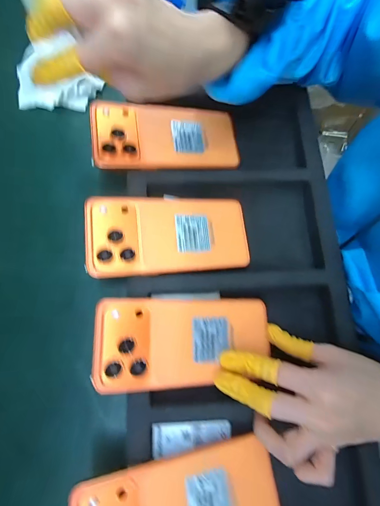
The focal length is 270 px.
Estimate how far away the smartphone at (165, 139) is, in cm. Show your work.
Edge pixels: (91, 134), (234, 134)
Actual size across the view ≈ 15.9 cm
Size in the image = 234 - 91 = 143 px
Distance = focal length · actual size / size in the image = 270 · 15.9 / 143 = 30.0 cm
